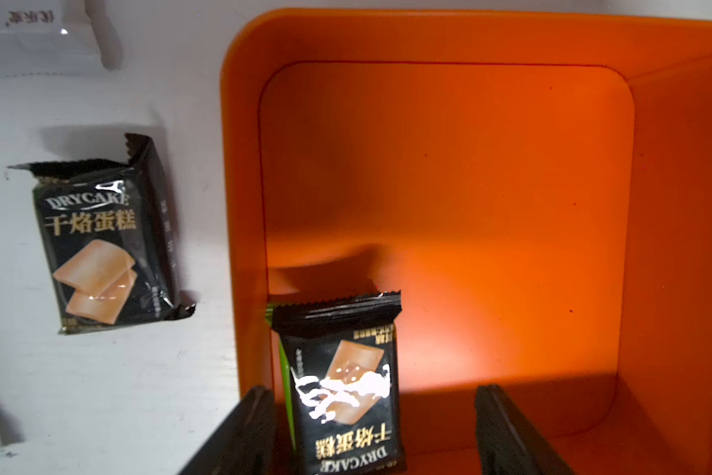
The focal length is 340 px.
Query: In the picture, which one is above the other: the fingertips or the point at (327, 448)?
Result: the fingertips
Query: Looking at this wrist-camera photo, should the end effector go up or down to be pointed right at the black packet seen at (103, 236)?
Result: up
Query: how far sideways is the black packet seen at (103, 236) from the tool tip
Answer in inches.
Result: 4.2 left
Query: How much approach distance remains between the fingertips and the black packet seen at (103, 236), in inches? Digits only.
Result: 2.0
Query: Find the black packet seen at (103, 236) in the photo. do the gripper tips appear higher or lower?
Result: lower
